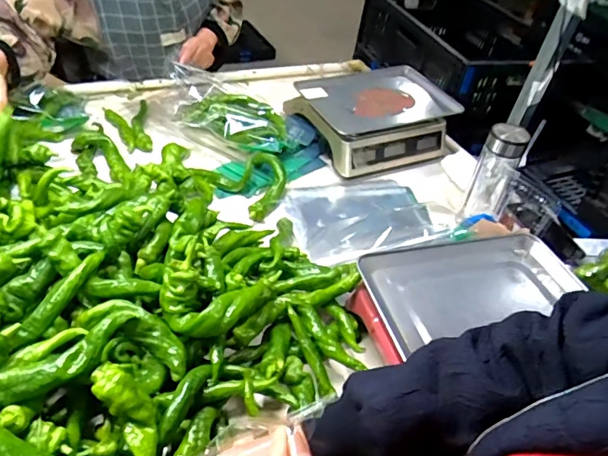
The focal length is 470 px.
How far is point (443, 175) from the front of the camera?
1076 millimetres

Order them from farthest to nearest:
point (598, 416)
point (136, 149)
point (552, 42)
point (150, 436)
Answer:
point (136, 149), point (552, 42), point (150, 436), point (598, 416)

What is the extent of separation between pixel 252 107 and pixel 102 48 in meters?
0.38

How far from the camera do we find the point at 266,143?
1.01 m

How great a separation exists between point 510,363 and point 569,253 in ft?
2.49

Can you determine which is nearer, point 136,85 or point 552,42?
point 552,42

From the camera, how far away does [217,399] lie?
0.57 m

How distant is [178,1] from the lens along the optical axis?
1080 millimetres

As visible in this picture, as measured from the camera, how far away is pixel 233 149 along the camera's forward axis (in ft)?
3.41

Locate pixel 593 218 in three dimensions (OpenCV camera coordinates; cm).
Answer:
(54.6, -1.9, 90.2)

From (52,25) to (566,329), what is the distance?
1.10 metres

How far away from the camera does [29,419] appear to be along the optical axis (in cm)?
48.2

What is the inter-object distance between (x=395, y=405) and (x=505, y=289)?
0.38 m

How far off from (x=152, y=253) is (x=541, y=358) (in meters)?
0.49

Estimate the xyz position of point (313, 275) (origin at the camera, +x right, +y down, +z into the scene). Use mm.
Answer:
(14, 72, 714)

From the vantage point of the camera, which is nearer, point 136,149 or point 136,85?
point 136,149

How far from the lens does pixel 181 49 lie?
111.7 cm

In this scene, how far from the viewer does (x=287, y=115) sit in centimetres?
112.9

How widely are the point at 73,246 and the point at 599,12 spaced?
1.31m

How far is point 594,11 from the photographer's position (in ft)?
3.91

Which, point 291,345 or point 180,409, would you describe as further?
point 291,345

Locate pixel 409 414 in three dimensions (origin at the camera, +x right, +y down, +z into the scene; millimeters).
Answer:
(85, 150, 382)

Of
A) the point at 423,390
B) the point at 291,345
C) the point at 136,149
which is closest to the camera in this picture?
the point at 423,390
